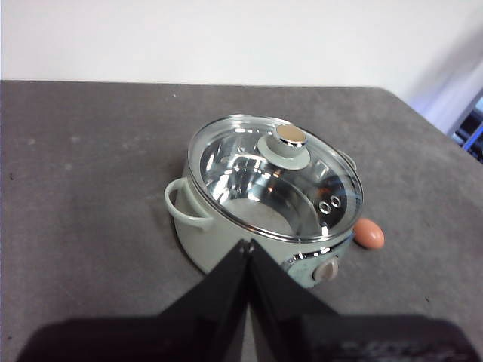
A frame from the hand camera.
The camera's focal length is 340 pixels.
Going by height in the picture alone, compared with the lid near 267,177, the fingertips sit lower.
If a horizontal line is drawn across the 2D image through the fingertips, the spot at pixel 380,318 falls below it.
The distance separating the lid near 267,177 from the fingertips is 42.0 centimeters.
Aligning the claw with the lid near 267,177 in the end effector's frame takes 3.3 centimeters right and 11.5 centimeters down.
